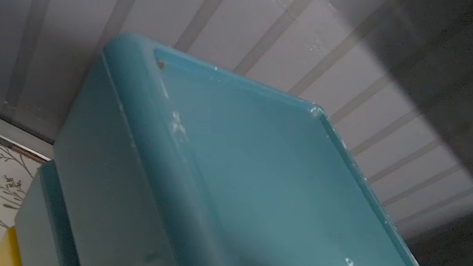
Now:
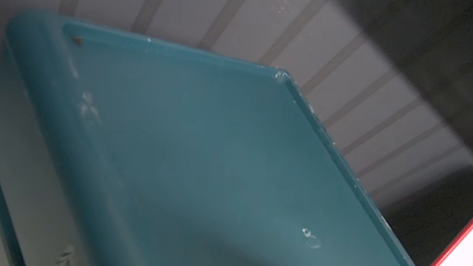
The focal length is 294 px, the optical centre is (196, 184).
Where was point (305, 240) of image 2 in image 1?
out of view
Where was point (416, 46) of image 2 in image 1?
[438, 90]
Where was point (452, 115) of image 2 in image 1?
[470, 158]
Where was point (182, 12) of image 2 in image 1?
[218, 43]
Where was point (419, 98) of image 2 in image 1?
[438, 139]
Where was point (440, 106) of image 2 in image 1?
[458, 149]
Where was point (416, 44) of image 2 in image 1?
[438, 88]
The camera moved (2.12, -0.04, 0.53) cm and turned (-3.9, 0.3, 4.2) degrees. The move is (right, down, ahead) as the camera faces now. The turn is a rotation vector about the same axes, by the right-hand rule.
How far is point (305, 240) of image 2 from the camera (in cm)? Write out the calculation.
In image 1: out of view, so can't triangulate
Depth: about 12.6 cm
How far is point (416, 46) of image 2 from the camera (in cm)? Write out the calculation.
In image 1: (438, 90)
Lens distortion: small, but non-square pixels can throw off triangulation
Depth: about 27.2 cm
